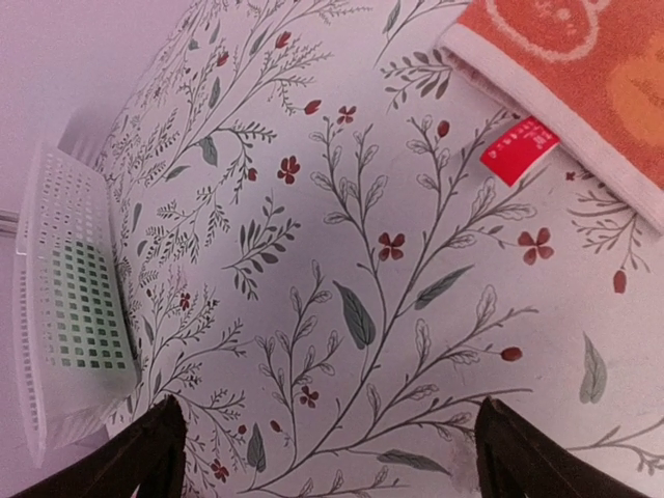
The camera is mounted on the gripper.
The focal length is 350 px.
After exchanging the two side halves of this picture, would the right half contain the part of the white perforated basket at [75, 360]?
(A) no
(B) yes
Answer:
B
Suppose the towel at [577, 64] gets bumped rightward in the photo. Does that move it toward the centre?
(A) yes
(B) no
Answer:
B
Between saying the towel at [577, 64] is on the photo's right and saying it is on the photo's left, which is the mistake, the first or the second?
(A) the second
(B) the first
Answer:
A
